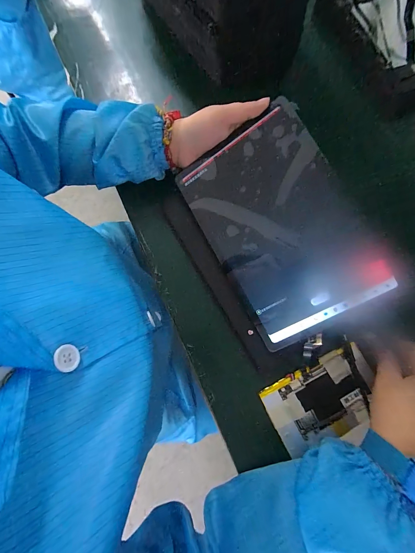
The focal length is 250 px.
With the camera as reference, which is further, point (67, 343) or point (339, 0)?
point (339, 0)

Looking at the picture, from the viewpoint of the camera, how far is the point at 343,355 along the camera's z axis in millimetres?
292

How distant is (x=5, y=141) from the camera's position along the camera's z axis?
10.37 inches

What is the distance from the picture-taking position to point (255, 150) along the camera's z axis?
286mm

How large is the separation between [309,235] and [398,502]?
23.5 centimetres

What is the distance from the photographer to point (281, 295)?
281 mm

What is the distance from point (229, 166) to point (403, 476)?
0.327 meters

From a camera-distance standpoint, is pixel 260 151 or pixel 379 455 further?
pixel 260 151

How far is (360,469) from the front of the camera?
0.693ft

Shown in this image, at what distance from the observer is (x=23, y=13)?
0.621 metres

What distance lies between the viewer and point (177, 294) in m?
0.311

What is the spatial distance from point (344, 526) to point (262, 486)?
0.074m

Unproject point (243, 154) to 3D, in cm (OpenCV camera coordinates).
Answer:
(4.2, -14.0, 29.0)

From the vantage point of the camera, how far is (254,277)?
290mm

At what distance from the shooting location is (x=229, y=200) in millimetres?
297

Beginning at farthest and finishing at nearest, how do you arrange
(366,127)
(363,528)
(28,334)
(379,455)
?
(366,127) > (379,455) > (363,528) > (28,334)

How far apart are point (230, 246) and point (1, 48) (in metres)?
0.947

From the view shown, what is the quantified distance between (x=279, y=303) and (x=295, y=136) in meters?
0.181

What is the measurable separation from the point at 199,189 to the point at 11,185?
18.5 cm

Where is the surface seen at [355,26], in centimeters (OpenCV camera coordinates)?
(22.9, -38.6, 39.1)

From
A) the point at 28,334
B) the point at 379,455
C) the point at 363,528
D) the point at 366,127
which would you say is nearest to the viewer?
the point at 28,334

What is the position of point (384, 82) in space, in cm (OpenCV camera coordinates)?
(26.1, -28.7, 37.3)
